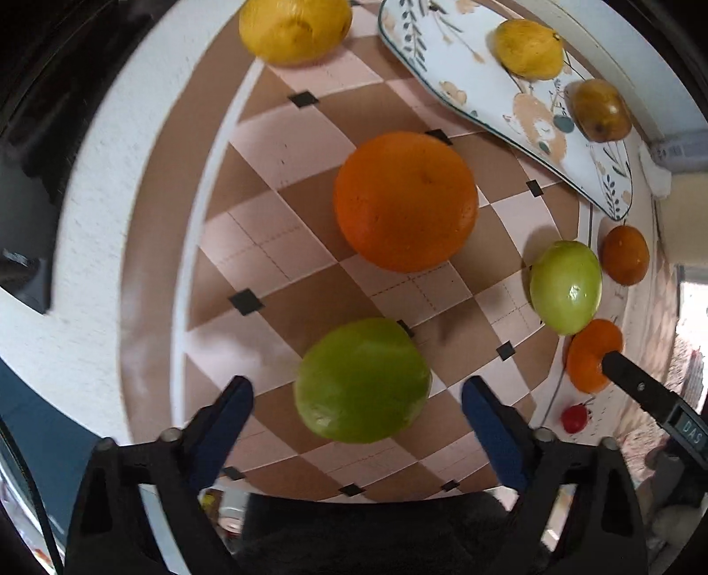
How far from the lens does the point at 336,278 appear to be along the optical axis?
0.140 meters

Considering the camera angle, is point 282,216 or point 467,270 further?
point 467,270

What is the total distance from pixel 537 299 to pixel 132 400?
0.273m

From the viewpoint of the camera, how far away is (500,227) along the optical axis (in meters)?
0.153

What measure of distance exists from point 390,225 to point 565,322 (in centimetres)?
12.5

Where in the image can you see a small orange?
(591, 354)

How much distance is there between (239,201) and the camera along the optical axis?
0.127 metres

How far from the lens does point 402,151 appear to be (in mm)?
94

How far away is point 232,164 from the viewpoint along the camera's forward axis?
123 millimetres

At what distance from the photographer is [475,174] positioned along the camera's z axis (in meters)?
0.146

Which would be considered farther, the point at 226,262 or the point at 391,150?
the point at 226,262

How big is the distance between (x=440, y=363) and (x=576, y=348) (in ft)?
0.406

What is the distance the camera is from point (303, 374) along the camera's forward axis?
113mm

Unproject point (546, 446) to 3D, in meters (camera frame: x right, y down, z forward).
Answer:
(0.056, 0.043, 0.056)

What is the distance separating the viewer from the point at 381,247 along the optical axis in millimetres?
103

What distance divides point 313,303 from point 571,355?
0.665ft

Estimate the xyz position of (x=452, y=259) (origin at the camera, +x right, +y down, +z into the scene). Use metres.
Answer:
(0.056, -0.024, 0.150)

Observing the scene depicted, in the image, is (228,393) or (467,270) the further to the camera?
(467,270)

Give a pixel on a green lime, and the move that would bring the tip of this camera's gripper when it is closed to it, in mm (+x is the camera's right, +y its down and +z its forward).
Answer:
[362, 380], offset (3, -3, -27)

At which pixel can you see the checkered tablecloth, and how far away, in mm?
(288, 247), 134 mm
